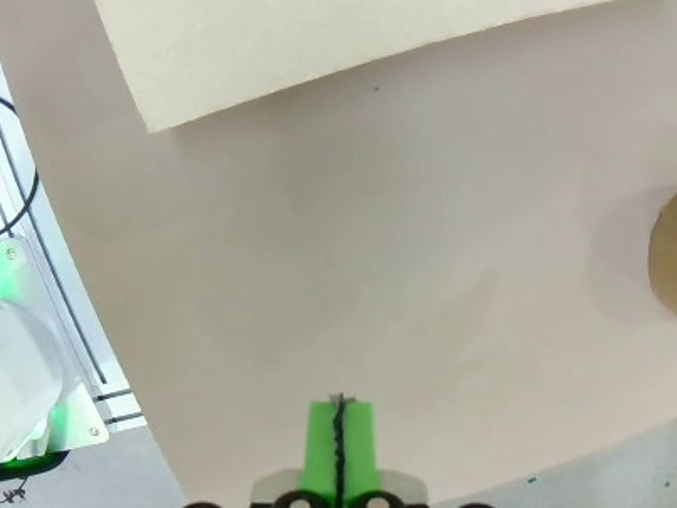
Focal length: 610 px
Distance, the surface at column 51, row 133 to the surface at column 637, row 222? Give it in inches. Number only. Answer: 16.6
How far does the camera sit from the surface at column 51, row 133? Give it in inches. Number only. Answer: 14.3
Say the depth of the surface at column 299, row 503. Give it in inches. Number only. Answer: 4.1
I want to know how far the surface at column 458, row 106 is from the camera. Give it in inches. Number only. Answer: 14.8
